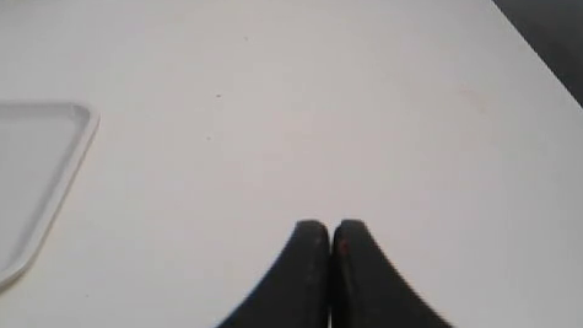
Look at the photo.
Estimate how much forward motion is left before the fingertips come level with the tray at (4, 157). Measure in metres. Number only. 0.303
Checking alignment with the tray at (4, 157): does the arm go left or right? left
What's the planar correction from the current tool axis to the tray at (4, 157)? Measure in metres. left: 0.224; down: 0.099
